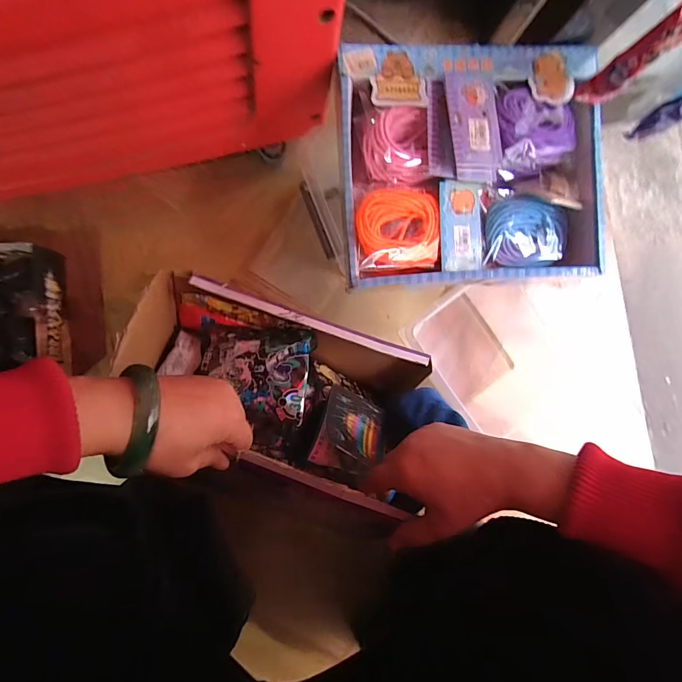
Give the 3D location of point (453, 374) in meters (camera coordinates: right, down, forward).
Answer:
(0.175, 0.053, 0.593)

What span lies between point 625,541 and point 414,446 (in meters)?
0.144

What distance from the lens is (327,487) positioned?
0.317 meters

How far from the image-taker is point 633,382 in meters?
0.633

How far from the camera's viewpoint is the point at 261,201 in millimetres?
546

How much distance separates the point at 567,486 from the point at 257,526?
1.466ft

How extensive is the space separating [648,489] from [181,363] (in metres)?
0.438

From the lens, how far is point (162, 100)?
1.173ft

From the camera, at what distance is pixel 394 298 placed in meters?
0.572

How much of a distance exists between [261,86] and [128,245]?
0.298 metres

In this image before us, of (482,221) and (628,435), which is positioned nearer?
(482,221)

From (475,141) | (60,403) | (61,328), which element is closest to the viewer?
(60,403)

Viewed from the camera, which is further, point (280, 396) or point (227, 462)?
point (280, 396)

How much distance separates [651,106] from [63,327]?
0.764m

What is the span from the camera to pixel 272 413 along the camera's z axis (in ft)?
1.336

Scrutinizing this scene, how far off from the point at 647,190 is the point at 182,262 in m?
0.757

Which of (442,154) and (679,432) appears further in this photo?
(679,432)

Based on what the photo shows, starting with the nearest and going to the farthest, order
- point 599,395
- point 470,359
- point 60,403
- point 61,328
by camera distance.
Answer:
point 60,403
point 61,328
point 470,359
point 599,395

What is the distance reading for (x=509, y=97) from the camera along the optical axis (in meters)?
0.370

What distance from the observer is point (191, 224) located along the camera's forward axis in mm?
538

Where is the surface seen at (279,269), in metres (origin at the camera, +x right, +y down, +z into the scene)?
(-0.091, -0.106, 0.563)

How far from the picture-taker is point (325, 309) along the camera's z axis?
577mm

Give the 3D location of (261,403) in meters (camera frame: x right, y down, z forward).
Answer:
(-0.085, 0.068, 0.408)
